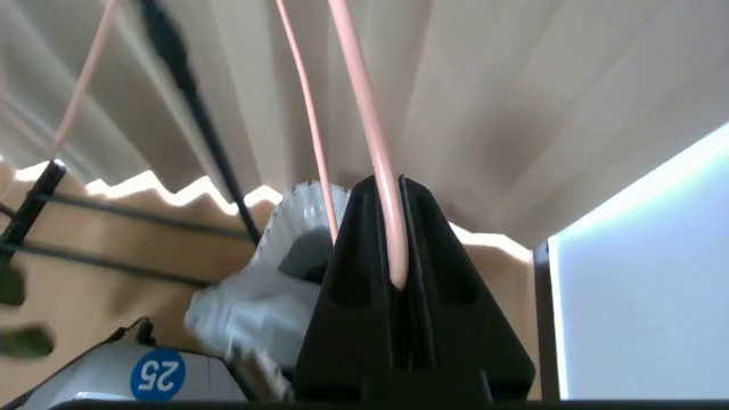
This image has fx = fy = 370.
- If I'm looking through this camera, how far away is the spot at (703, 261)?
- That's 660 mm.
- What depth would a depth sensor at the camera report for the spot at (664, 223)?
- It's 737 mm away.
- What's nearer the camera in this picture, the spot at (669, 163) or the spot at (600, 75)?
- The spot at (600, 75) is closer.
- Need depth of the spot at (263, 60) from the camera.
- The camera is 633 mm from the spot at (263, 60).
- Give an estimate of the distance between the spot at (669, 163) and the spot at (292, 177).
- Roughly 838 mm.
